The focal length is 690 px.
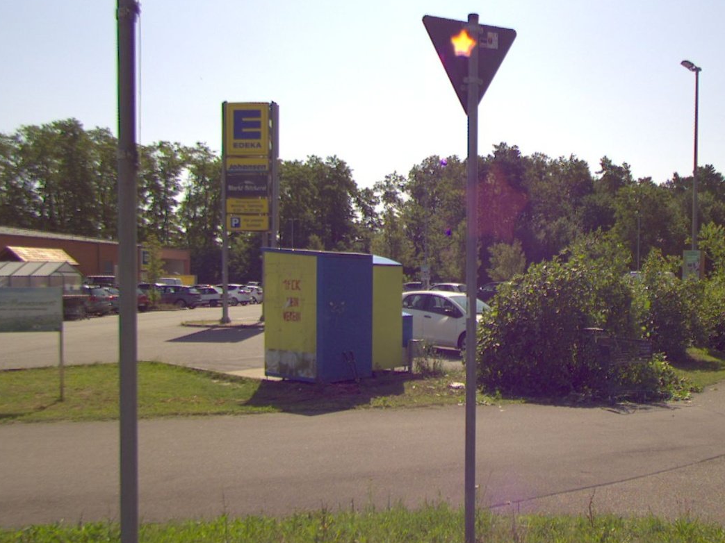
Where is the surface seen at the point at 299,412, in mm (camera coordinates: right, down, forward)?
(-803, 1793, 9176)

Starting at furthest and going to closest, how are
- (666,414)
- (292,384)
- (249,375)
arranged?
(249,375)
(292,384)
(666,414)

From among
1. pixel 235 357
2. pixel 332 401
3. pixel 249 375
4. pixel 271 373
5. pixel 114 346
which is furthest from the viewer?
pixel 114 346

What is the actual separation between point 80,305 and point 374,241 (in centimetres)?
1398

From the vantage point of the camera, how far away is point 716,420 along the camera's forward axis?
8319mm

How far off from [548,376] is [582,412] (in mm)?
2131

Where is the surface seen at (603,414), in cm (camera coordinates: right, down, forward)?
(322, 183, 882)

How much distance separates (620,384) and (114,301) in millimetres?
33376

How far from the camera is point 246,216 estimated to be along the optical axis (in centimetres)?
2629

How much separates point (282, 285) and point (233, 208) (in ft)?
50.6

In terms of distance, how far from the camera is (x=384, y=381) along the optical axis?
11602mm

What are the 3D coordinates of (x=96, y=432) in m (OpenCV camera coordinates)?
(-2.90, 1.72, 7.98)

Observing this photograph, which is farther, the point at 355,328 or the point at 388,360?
the point at 388,360

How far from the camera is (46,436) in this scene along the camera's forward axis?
778 cm

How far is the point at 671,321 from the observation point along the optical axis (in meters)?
16.3

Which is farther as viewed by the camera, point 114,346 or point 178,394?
point 114,346

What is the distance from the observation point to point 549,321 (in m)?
11.1

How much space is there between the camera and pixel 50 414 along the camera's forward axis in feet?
29.6

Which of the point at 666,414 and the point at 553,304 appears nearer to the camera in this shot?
the point at 666,414

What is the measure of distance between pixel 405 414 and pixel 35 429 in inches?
169

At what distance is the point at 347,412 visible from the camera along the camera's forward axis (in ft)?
29.9

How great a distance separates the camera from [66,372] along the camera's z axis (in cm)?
1274

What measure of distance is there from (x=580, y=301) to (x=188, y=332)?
14.5 m
